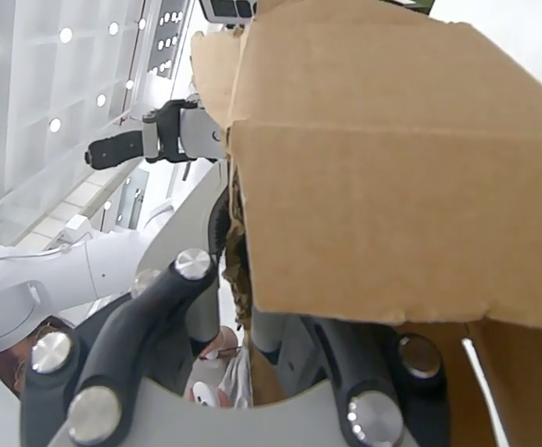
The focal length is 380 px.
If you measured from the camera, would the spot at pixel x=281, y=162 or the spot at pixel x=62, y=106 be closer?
The spot at pixel x=281, y=162.
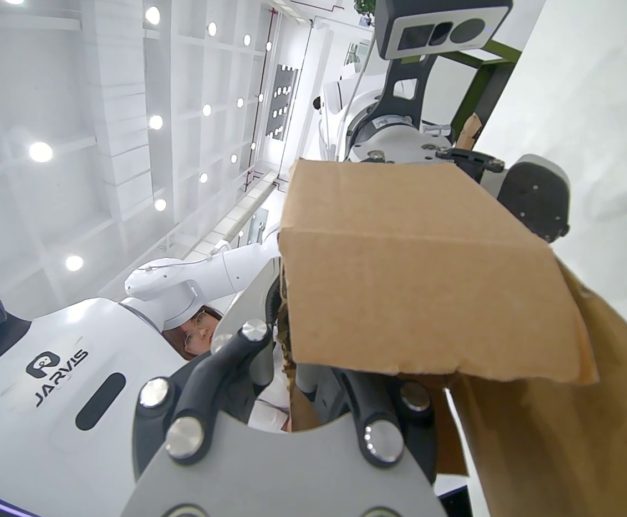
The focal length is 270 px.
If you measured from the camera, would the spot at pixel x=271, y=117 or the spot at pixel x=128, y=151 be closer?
The spot at pixel x=128, y=151.
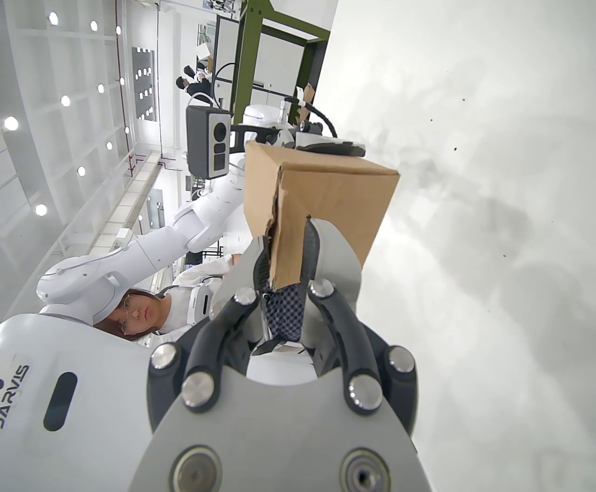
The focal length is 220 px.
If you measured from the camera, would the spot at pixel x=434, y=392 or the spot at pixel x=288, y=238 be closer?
The spot at pixel x=288, y=238.
